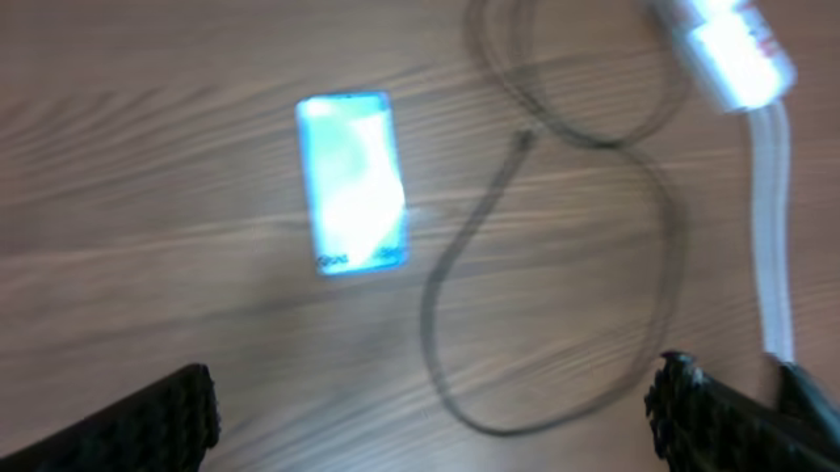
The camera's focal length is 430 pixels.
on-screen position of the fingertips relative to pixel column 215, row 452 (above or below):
Above.
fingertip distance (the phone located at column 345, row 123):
0.321 meters.
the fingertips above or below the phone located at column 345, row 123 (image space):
Below.
